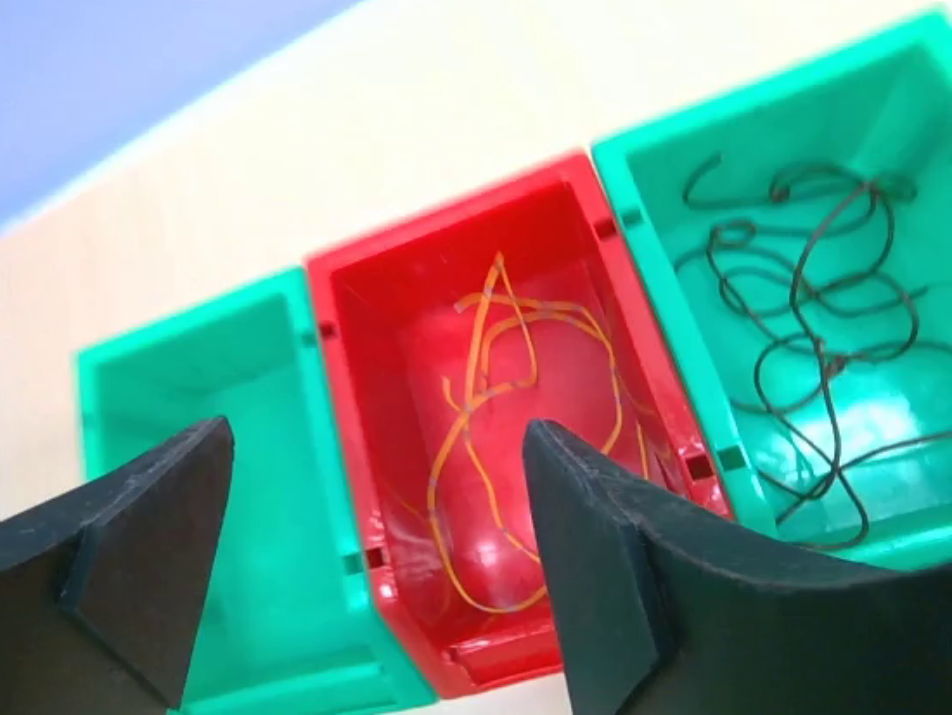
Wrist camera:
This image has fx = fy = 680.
> What advance is still needed to bring the fingertips level with the green bin at (296, 650) in inches?
0.5
> Give me the depth of the red bin at (488, 314). [inches]
13.1
> In which direction and by how much should the end effector translate sideways to align with the green bin at (296, 650) in inches?
left by 1.8
> The red bin at (488, 314) on the left side of the tool? Reply YES or NO.
NO.
